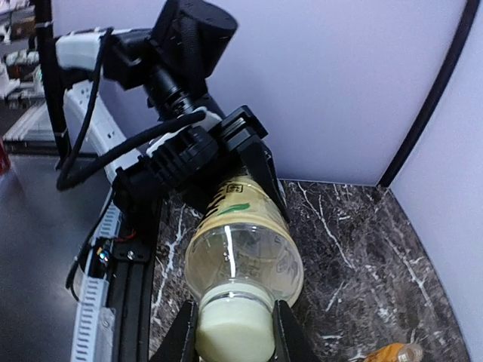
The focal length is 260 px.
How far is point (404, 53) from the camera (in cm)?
50.7
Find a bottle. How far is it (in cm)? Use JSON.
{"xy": [244, 265], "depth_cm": 10.6}
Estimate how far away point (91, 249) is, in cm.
43.6
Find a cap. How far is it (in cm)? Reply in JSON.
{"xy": [235, 326], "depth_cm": 7.3}
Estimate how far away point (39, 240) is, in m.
0.42
